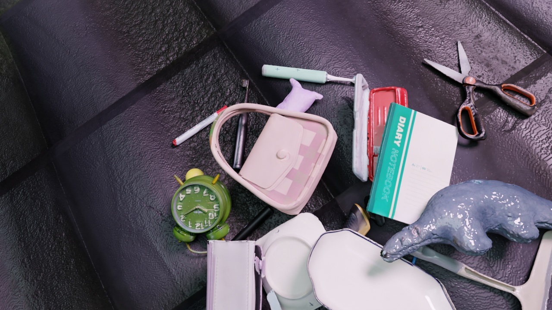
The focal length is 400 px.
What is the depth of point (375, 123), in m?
0.70
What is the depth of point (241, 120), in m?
0.84
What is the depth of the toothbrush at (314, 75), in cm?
85.4
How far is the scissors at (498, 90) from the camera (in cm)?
76.4
